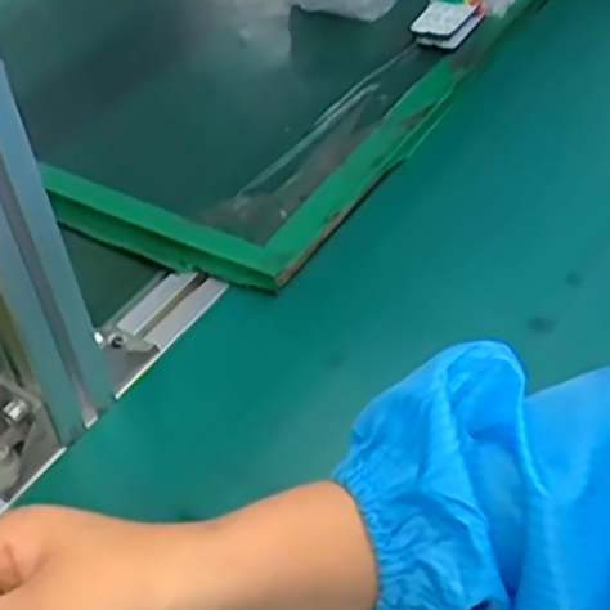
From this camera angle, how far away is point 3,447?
0.469 metres

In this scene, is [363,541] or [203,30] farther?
[203,30]

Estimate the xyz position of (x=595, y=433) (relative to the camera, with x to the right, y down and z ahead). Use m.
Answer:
(0.112, 0.049, 0.361)

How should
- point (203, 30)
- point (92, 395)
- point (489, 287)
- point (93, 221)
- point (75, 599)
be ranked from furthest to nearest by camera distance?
point (489, 287), point (203, 30), point (93, 221), point (92, 395), point (75, 599)

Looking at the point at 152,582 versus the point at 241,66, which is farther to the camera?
the point at 241,66

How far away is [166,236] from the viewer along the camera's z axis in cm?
57.1

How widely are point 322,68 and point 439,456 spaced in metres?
0.463

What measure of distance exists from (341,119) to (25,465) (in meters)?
0.330

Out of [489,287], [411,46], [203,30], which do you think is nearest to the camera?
[411,46]

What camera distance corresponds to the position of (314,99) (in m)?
0.696

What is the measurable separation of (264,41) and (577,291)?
1.232 feet

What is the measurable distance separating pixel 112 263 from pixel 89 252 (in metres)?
0.017

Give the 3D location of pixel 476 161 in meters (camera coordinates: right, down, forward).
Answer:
(0.142, -0.119, 0.756)

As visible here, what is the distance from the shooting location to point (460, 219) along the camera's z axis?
0.817m

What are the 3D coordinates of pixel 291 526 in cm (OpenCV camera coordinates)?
(-0.6, 8.8, 36.4)

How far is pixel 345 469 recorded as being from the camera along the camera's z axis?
38.2cm

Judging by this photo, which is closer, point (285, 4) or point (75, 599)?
point (75, 599)

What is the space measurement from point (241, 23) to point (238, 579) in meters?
0.529

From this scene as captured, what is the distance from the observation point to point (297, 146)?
632mm

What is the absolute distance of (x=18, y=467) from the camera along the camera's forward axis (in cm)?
46.2

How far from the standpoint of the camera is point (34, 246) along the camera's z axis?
406 mm

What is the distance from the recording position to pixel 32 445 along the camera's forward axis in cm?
46.7

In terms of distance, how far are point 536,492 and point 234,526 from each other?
116 millimetres
